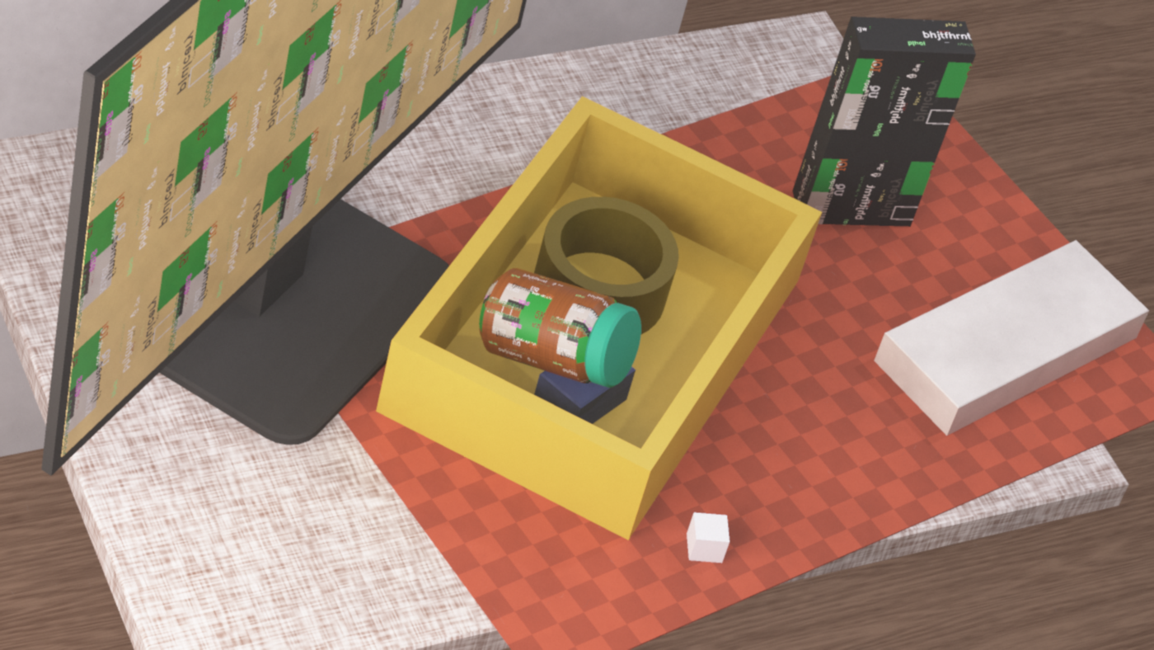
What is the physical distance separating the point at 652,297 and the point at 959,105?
4.346ft

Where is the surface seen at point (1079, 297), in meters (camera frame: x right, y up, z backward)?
(0.377, 0.021, -2.439)

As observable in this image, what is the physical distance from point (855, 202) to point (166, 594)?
2.120ft

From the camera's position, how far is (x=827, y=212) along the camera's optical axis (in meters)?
2.476

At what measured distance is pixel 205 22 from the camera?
6.296 feet

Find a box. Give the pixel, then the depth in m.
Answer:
(884, 120), 2.408 m

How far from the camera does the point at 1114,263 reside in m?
3.467

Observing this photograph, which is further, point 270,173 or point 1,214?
point 1,214

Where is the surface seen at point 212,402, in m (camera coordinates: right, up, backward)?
(-0.252, -0.054, -2.247)

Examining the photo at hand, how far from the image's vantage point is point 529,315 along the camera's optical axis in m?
2.254

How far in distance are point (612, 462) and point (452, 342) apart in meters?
0.191

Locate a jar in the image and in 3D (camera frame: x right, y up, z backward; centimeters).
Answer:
[560,328], at (-1.2, -0.3, -224.4)

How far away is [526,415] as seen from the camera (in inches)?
86.89

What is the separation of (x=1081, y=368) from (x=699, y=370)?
34.4 centimetres

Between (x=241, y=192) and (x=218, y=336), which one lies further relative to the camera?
(x=218, y=336)

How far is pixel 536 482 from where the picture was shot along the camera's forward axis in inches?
88.41

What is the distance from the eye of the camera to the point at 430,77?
2327 millimetres

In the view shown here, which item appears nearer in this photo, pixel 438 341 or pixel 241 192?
pixel 241 192

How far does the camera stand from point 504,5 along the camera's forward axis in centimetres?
238.8
